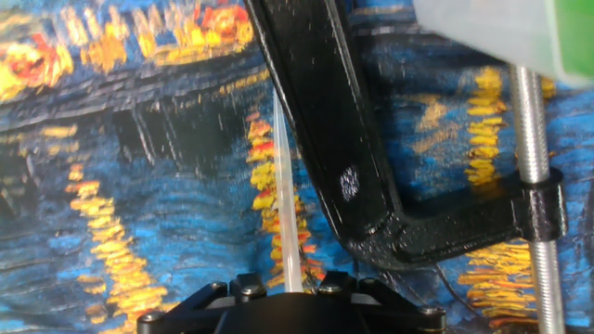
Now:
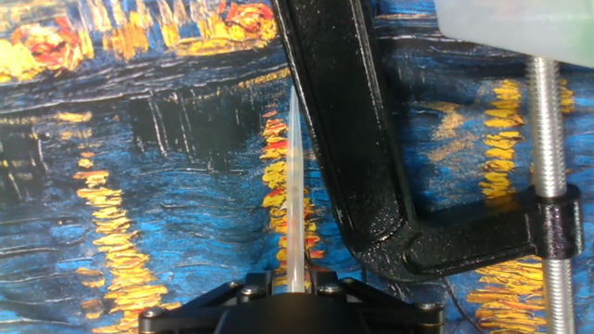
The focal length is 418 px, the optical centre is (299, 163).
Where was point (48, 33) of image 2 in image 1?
[25, 51]
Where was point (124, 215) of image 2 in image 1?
[118, 224]
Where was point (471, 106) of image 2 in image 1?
[452, 96]
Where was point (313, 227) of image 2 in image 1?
[304, 224]
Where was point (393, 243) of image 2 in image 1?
[381, 235]
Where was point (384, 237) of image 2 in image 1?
[373, 230]
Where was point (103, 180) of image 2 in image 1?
[94, 191]
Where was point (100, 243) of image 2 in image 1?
[98, 251]
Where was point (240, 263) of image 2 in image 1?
[235, 263]
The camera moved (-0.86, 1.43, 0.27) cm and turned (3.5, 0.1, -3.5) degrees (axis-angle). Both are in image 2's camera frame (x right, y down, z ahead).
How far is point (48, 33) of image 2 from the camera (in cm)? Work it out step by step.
Match in image 1: (25, 51)
Lens distortion: small
Without the rotation = (25, 51) rotated by (-3.5, -0.1, 3.5) degrees = (35, 62)
Disparity in y = 62 − 33 = 29 px
Pixels from centre = 62 − 163 = -101 px
Depth = (focal length × move down − pixels from centre × move ahead) / disparity = (418 × 1.43 − (-101) × 0.27) / 29 = (597.74 − (-27.27)) / 29 = 625.01 / 29 = 21.6 cm
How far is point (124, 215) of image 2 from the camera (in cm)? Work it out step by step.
Match in image 1: (118, 224)
Lens distortion: small
Without the rotation = (118, 224) rotated by (-3.5, -0.1, 3.5) degrees = (111, 239)
Disparity in y = 239 − 215 = 24 px
Pixels from centre = 239 − 163 = 76 px
Depth = (focal length × move down − pixels from centre × move ahead) / disparity = (418 × 1.43 − 76 × 0.27) / 24 = (597.74 − 20.52) / 24 = 577.22 / 24 = 24.1 cm
